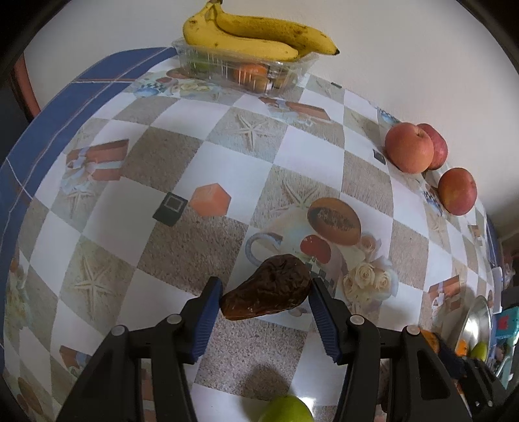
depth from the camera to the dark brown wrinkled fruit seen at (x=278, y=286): 0.106 meters.
